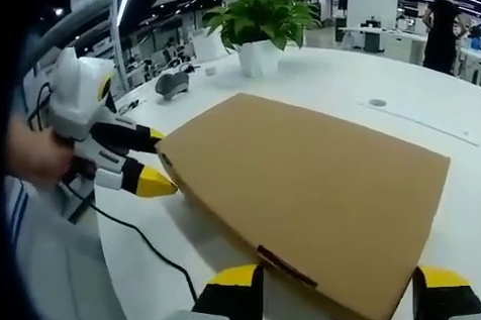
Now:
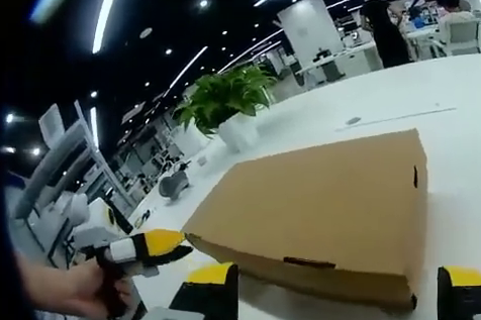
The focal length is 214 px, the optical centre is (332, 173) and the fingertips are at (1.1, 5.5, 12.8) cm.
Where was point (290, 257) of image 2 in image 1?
[266, 249]
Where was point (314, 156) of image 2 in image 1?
[332, 130]
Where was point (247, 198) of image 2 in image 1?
[239, 141]
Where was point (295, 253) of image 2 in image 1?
[273, 248]
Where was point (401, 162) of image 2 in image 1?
[426, 190]
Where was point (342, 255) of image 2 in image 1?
[324, 271]
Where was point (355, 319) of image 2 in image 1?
[304, 317]
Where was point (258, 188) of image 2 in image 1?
[255, 134]
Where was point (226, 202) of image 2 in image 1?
[215, 134]
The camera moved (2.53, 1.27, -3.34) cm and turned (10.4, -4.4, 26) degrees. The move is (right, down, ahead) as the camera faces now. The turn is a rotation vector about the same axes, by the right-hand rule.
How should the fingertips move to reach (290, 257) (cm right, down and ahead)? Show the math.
In image 1: (266, 249)
Lens distortion: small
Without the rotation = (266, 249) rotated by (-10.4, 4.4, -26) degrees = (330, 314)
Shift in y = 314 - 257 = 57 px
Pixels from centre = 314 - 173 = 141 px
Depth = (focal length * move down - pixels from centre * move ahead) / shift = (214 * 1.27 - 141 * (-3.34)) / 57 = (271.78 - (-470.94)) / 57 = 742.72 / 57 = 13.0 cm
Right of the camera ≈ -2.7 cm
Down from the camera ≈ 5.5 cm
Offset = (right, down, depth) - fingertips = (-2.7, 5.5, 13.0) - (1.1, 5.5, 12.8) = (-3.8, 0.0, 0.2) cm
Between the fingers? maybe
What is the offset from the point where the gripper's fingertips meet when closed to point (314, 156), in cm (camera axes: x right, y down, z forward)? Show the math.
In image 1: (332, 130)
Lens distortion: small
Without the rotation = (332, 130) rotated by (-10.4, 4.4, -26) degrees = (338, 169)
Shift in x = 338 - 314 = 24 px
Pixels from centre = 338 - 332 = 6 px
Depth = (focal length * move right - pixels from centre * move ahead) / shift = (214 * 2.53 - 6 * (-3.34)) / 24 = (541.42 - (-20.04)) / 24 = 561.46 / 24 = 23.4 cm
Right of the camera = (x - centre x) * depth / focal length = (314 - 332) * 23.4 / 214 = -2.0 cm
Down from the camera = (y - centre y) * depth / focal length = (156 - 173) * 23.4 / 214 = -1.9 cm
Offset = (right, down, depth) - fingertips = (-2.0, -1.9, 23.4) - (1.1, 5.5, 12.8) = (-3.1, -7.4, 10.6) cm
Between the fingers? no
